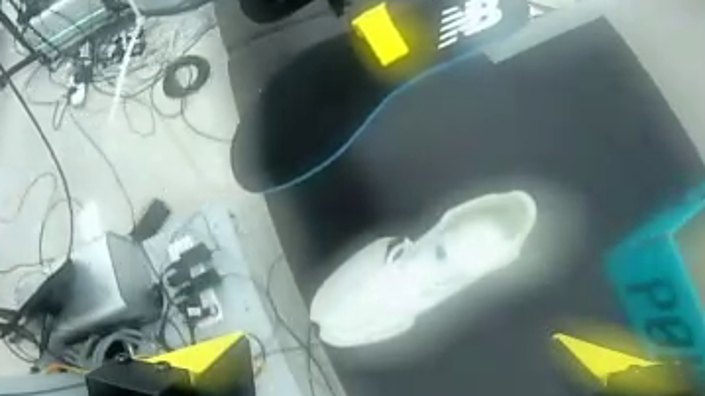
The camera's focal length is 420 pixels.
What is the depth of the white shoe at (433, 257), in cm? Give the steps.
Real size ≈ 27.8 cm
Opposite edges: (321, 330), (529, 196)
Size in the image = √((529 - 321)² + (330 - 196)²) = 247 px
Distance = focal length × real size / size in the image = 420 × 27.8 / 247 = 47.3 cm
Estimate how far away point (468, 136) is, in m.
0.596
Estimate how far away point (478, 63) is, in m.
0.639
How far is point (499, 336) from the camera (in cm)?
51.0
